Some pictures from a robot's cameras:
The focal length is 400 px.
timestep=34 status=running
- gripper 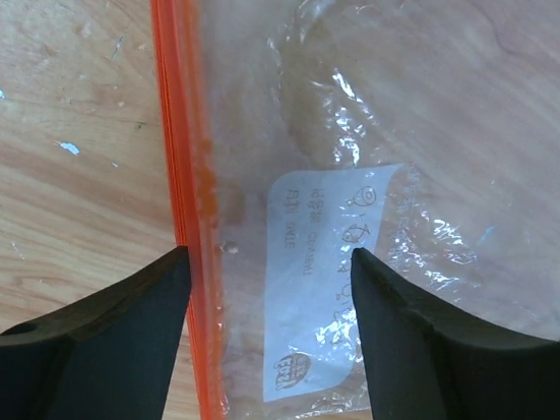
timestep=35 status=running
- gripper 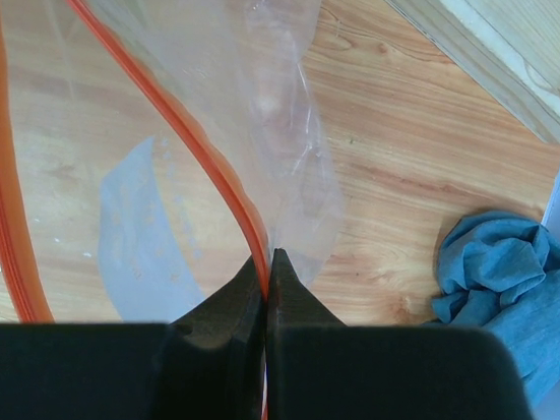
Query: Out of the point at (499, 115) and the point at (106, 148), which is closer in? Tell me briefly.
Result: The point at (106, 148) sits closer.
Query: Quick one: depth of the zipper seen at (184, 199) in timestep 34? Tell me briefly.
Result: It's roughly 15.6 cm from the lens.
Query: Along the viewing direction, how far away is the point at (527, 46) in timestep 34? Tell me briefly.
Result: I'd say 15.5 cm.
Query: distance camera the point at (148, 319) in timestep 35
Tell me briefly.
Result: Roughly 35.8 cm.
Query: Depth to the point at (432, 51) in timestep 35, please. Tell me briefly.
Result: That's 37.6 cm.
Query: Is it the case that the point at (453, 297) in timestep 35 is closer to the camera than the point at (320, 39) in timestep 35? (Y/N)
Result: N.
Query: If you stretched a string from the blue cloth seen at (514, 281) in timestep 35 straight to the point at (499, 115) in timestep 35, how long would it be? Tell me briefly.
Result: ~17.4 cm
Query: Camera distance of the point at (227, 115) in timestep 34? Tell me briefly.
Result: About 14.5 cm.
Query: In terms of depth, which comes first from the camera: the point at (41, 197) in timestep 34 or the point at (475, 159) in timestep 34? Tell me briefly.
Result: The point at (41, 197) in timestep 34 is nearer.
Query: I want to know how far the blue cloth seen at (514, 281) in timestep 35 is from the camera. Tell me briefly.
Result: Maybe 37.6 cm.
